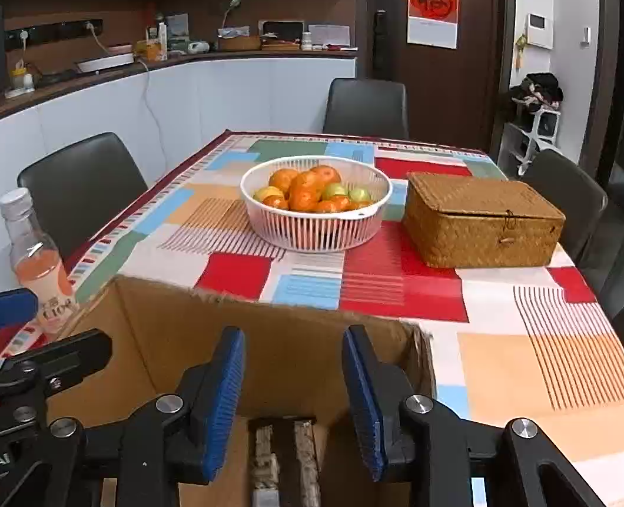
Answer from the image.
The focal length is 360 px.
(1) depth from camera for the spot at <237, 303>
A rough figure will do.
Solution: About 9 in.
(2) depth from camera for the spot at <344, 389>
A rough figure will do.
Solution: About 10 in.
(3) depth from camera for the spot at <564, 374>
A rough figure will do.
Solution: About 13 in.
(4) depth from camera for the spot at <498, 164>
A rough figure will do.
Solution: About 82 in.
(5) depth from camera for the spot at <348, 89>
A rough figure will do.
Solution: About 62 in.
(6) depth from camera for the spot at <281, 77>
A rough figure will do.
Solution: About 70 in.
